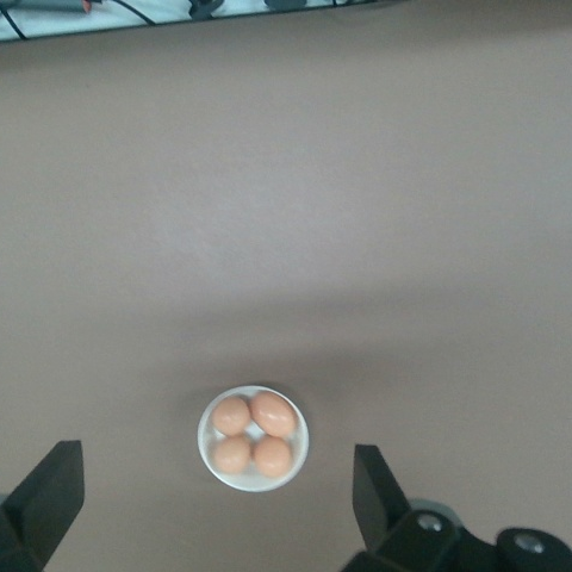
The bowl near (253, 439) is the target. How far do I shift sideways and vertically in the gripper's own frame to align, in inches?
right by 0.6, then down by 6.2
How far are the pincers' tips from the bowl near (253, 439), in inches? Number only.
15.3
